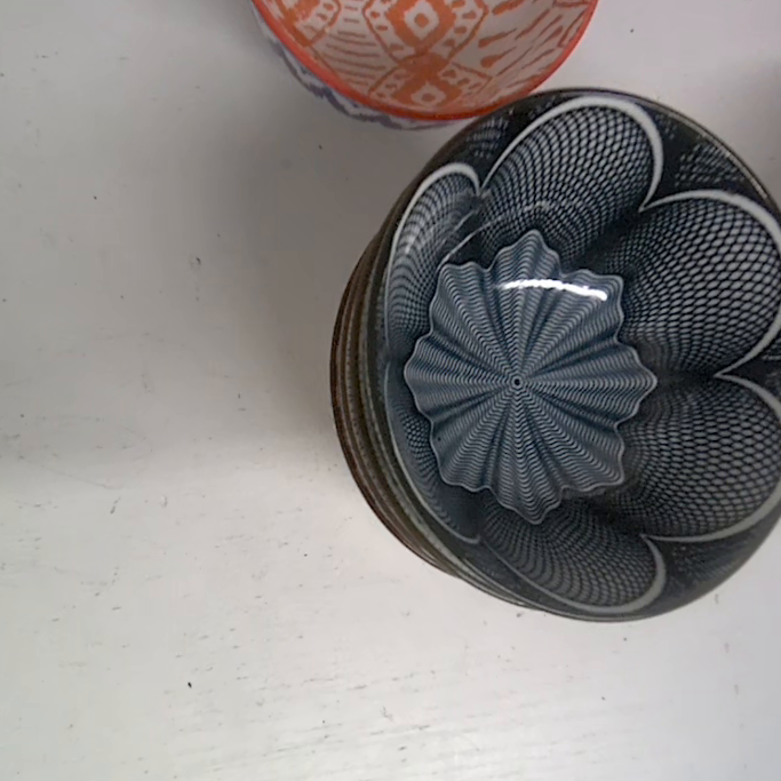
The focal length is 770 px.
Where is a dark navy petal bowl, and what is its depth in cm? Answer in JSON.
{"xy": [574, 356], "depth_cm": 22.0}
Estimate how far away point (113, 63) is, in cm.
25.7
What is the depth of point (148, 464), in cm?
25.9
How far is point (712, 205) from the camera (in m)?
0.19
